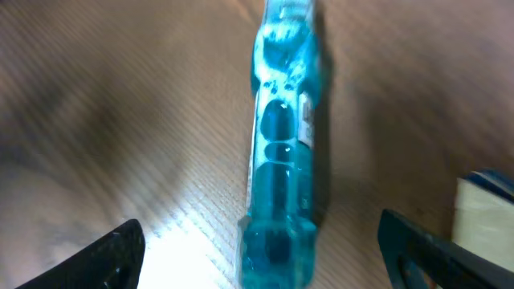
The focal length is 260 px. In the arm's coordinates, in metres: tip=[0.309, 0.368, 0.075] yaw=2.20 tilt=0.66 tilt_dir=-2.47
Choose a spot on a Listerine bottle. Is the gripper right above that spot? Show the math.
Listerine bottle: at (277, 228)
Where the gripper would land: (254, 237)
Offset right in the picture ≈ 0.009 m
Offset up in the picture ≈ 0.004 m
Picture right, in the arm's axes = (cos(yaw), sin(yaw)) = (cos(2.20), sin(2.20)) = (-0.589, 0.808)
Picture up, in the arm's axes = (-sin(yaw), cos(yaw)) = (-0.808, -0.589)
Move = offset right × picture right + offset up × picture up = 0.009 × (-0.589, 0.808) + 0.004 × (-0.808, -0.589) = (-0.009, 0.005) m
New position = tip + move = (0.309, 0.368) + (-0.009, 0.005) = (0.300, 0.373) m
Length of the move = √((-0.009)² + 0.005²) = 0.010 m
Lined up (within 0.02 m)? 0.010 < 0.02, so yes
